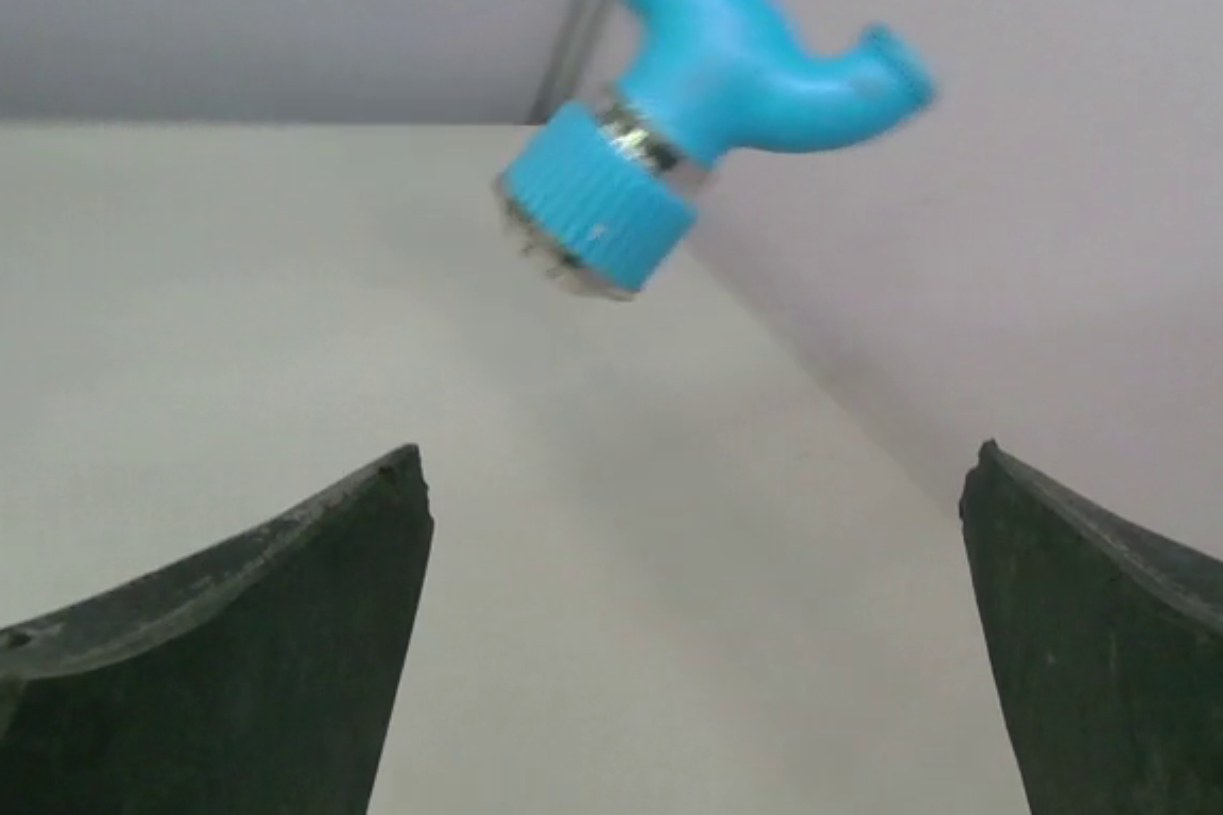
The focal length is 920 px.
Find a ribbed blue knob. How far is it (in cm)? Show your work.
Position in the image: (596, 201)
Endpoints: (531, 140), (663, 260)
Size in the image = √((663 − 531)² + (260 − 140)²) = 178 px
Physical size ≈ 3.7 cm
Distance = focal length × physical size ÷ size in the image = 920 × 3.7 ÷ 178 = 19.1 cm
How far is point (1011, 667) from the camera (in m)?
0.125
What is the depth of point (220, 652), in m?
0.083
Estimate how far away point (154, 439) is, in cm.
48.7
